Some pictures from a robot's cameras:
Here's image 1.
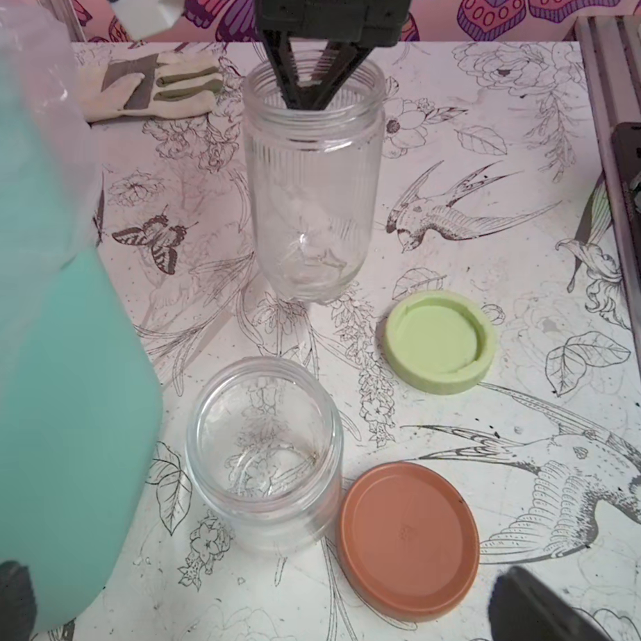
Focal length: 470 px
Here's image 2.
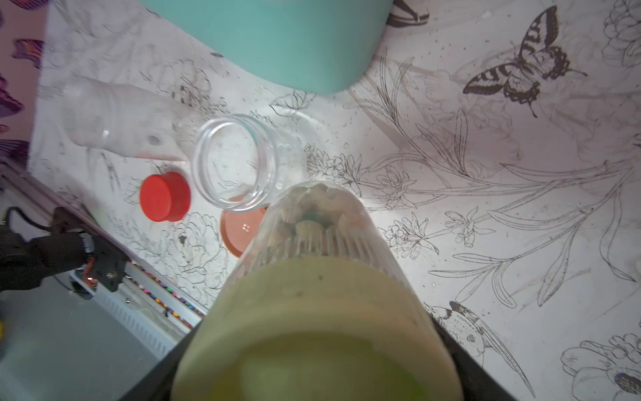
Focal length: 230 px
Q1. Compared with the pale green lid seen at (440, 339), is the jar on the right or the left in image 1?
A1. Left.

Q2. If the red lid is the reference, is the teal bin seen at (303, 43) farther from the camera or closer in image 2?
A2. Closer.

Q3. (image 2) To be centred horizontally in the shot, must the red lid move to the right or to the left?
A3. Right.

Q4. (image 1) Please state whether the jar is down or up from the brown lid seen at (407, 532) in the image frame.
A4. Up.

